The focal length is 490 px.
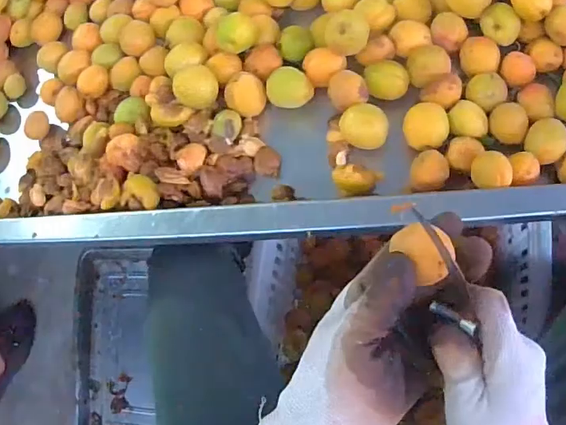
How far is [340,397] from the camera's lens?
24.6 centimetres

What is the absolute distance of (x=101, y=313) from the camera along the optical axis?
2.952 ft

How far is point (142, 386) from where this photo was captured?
2.810 feet

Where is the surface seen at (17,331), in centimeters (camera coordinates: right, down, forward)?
(-55.5, 24.3, 88.7)

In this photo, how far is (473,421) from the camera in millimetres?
244

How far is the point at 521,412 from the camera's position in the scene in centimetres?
24.3

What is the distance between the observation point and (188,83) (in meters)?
0.456

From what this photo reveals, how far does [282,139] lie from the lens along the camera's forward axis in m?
0.498

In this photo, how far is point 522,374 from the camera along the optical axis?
0.249 meters

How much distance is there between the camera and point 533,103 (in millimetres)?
408
